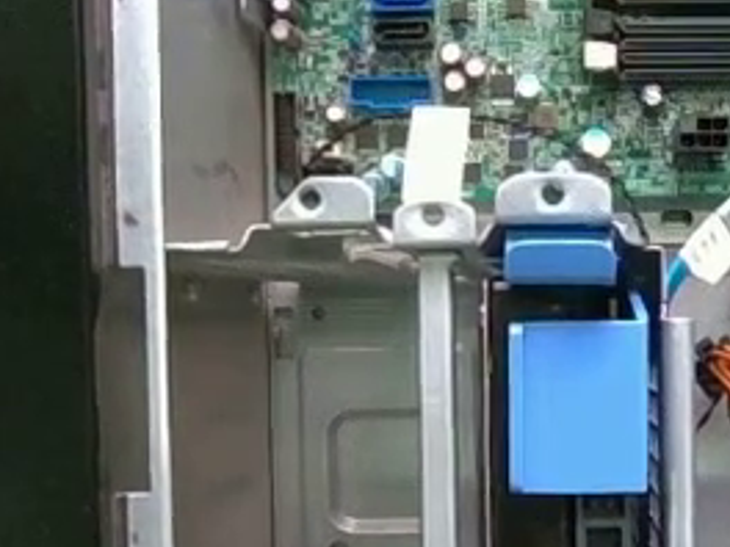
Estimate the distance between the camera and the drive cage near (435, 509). 16.8 cm
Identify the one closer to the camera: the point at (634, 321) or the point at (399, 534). the point at (634, 321)
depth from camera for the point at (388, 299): 32.3 cm
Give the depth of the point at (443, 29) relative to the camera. 30.8 cm
